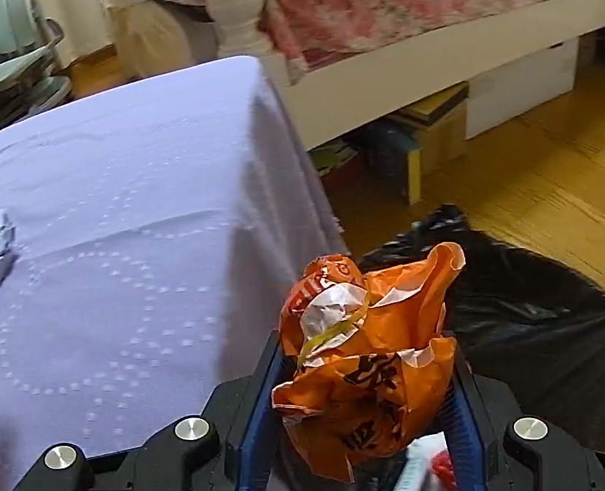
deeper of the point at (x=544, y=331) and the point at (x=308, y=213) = The point at (x=308, y=213)
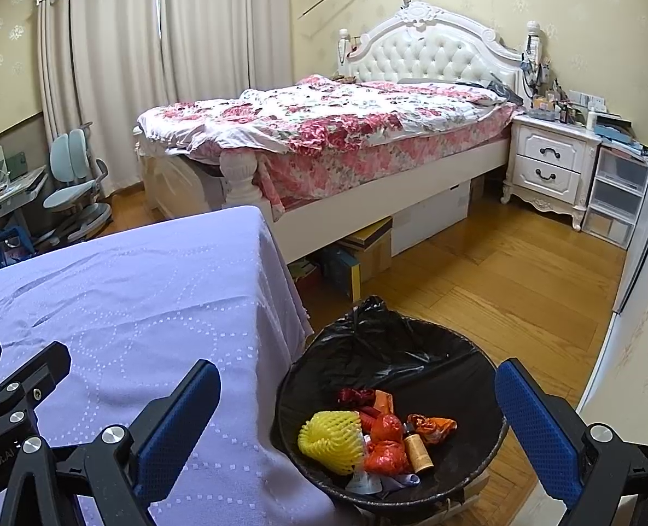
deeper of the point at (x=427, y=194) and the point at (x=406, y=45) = The point at (x=406, y=45)
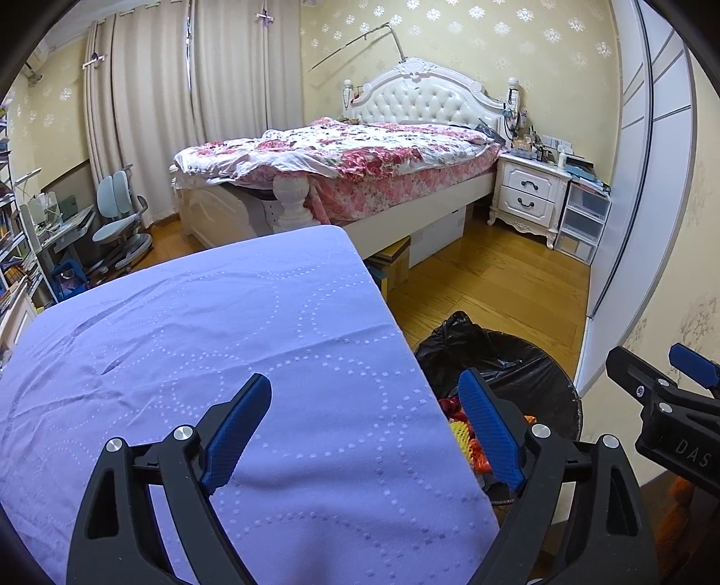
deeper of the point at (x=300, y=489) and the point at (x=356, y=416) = The point at (x=356, y=416)
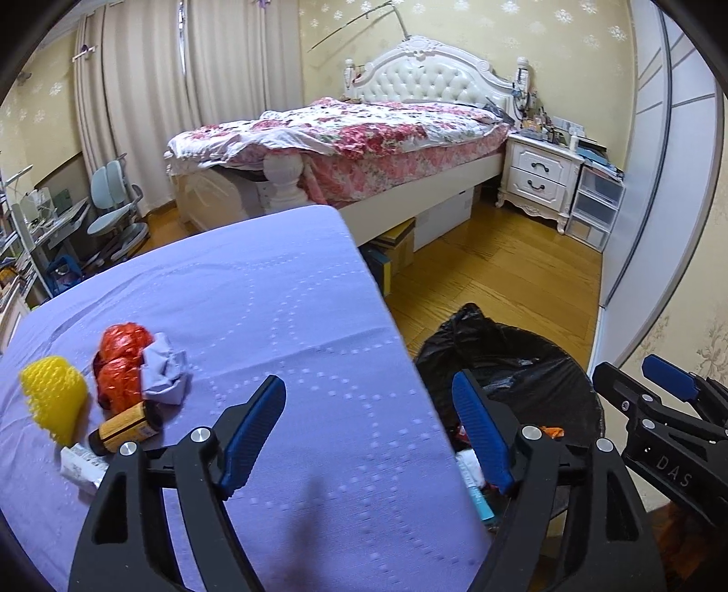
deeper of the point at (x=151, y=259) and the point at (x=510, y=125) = The point at (x=510, y=125)
